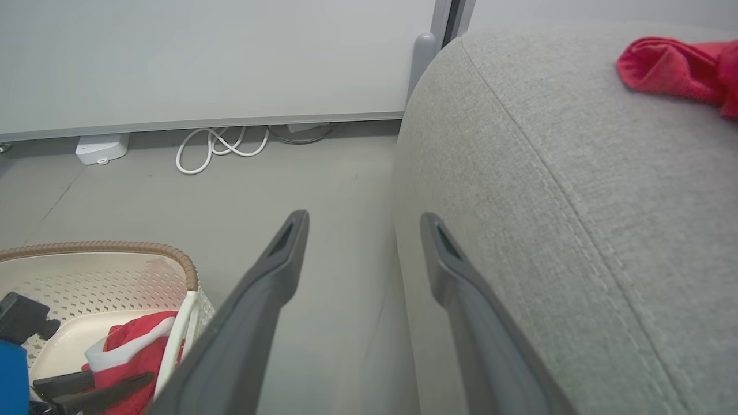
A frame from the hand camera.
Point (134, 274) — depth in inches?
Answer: 13.0 in
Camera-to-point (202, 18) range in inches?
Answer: 17.6 in
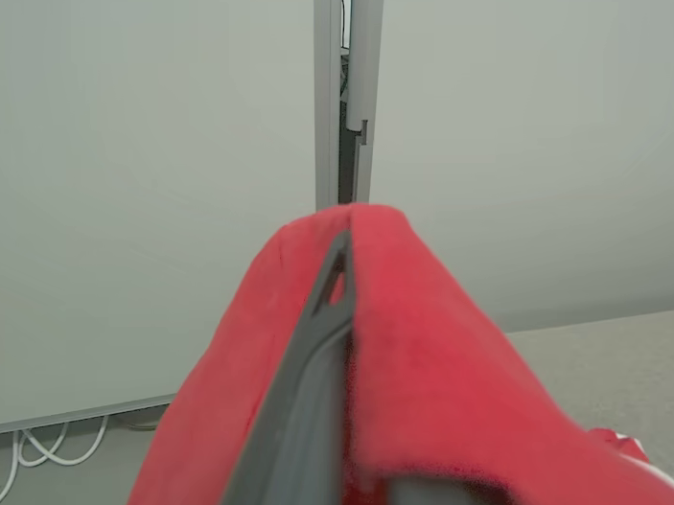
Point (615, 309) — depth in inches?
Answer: 35.2 in
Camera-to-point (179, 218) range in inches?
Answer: 23.1 in
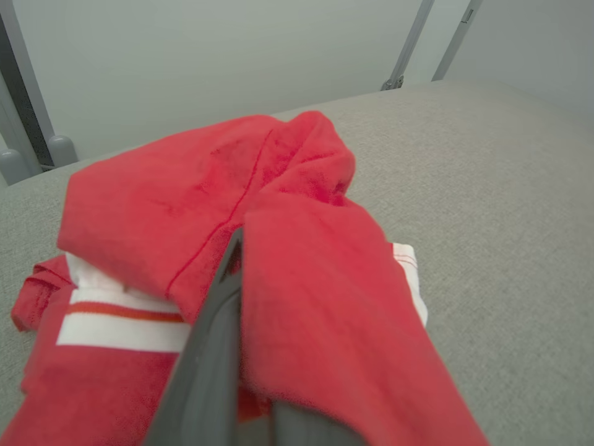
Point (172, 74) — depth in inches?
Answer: 21.4 in
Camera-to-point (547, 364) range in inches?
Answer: 8.5 in
